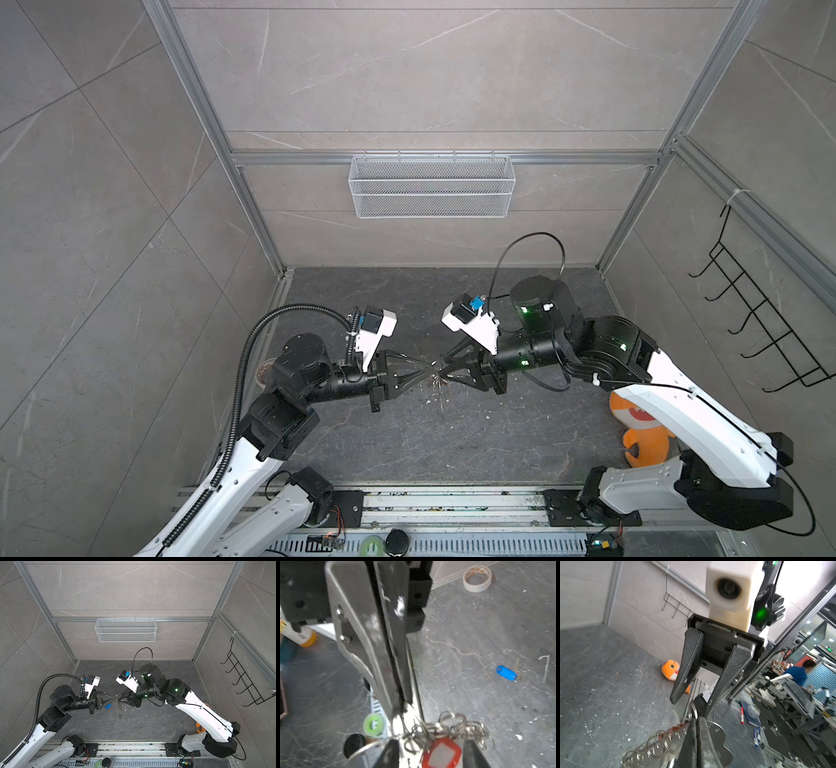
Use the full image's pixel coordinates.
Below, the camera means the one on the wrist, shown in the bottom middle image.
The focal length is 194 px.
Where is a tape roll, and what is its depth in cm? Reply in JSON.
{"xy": [477, 578], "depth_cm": 64.6}
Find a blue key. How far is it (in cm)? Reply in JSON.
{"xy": [506, 672], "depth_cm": 47.2}
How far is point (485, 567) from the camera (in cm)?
63.9
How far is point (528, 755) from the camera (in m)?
0.387
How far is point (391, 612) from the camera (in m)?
0.102
